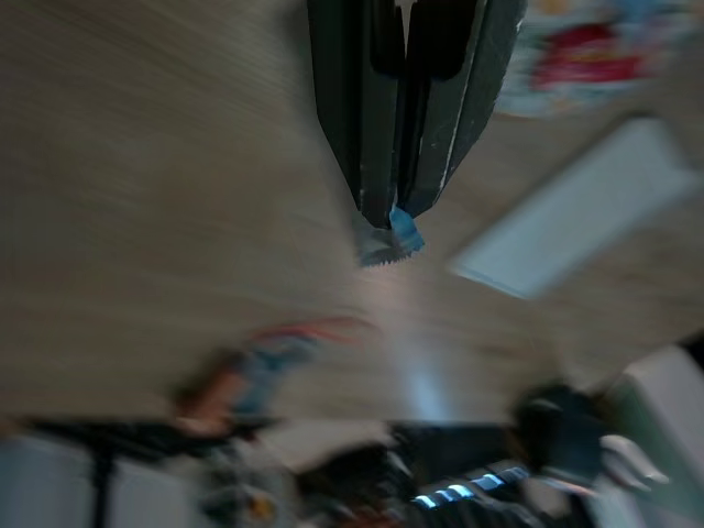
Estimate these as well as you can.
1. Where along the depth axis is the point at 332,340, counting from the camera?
442 mm
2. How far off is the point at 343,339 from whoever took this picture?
447 mm
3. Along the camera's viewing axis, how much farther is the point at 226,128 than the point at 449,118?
149 mm
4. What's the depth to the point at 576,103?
271 mm
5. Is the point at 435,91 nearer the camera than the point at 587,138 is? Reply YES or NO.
YES
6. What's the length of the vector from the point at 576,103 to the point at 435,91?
250 mm
